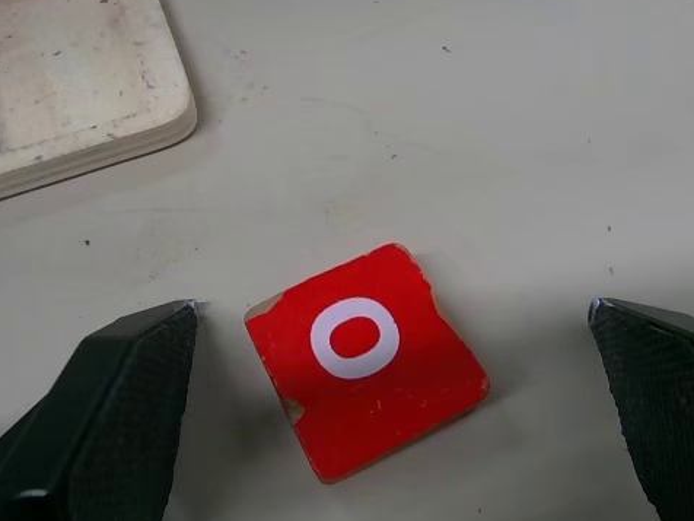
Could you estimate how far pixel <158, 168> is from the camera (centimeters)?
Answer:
Roughly 11.5 centimeters.
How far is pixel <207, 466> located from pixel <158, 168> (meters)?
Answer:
Roughly 0.059 meters.
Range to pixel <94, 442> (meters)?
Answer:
Roughly 0.060 meters.
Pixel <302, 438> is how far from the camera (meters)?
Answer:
Roughly 0.089 meters.
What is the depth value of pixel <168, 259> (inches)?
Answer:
Roughly 4.2 inches.
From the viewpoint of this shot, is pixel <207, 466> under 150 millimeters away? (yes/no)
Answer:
Yes.
